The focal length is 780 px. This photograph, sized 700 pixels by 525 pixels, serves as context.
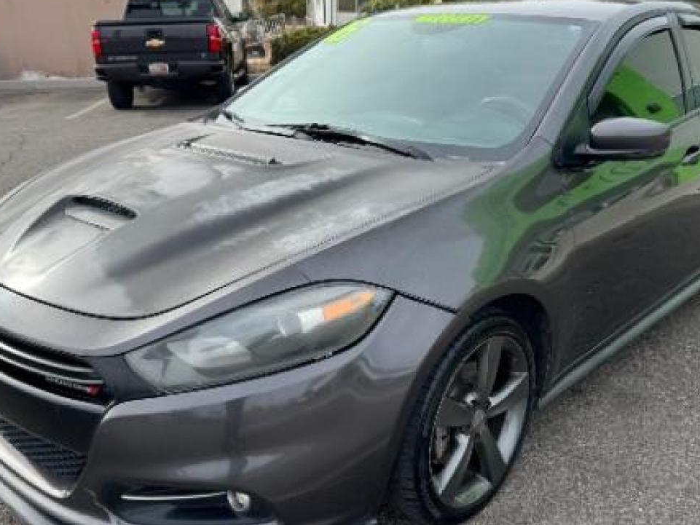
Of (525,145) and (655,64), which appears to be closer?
(525,145)

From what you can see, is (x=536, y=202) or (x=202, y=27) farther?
(x=202, y=27)

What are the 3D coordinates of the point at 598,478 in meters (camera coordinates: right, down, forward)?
(0.87, 0.76, 2.68)

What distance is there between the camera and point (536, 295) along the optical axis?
8.03 ft

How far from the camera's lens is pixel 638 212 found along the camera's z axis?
116 inches

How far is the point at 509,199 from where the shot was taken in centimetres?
242

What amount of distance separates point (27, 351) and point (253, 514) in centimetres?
72

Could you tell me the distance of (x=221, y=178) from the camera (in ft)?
8.52

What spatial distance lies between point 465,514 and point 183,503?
0.91 m

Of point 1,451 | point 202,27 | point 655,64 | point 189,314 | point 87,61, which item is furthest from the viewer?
point 87,61

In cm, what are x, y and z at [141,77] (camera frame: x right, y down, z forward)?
(-318, -283, 1201)

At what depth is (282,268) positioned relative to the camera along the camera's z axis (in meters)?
2.01

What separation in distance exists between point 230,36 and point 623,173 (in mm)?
11051

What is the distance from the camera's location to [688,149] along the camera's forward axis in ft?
10.8

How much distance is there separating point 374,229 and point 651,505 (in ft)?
4.41

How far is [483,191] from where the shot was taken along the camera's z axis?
7.84ft

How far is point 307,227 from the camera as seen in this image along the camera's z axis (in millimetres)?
2197

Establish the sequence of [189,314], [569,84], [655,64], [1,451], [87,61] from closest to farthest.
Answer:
1. [189,314]
2. [1,451]
3. [569,84]
4. [655,64]
5. [87,61]

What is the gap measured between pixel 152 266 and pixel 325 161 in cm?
80

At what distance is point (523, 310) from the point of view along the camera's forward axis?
2.49 metres

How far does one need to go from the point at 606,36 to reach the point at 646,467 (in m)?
1.63

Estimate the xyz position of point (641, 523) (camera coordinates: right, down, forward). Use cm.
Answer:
(93, 83, 245)

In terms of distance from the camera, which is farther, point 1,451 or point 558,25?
point 558,25
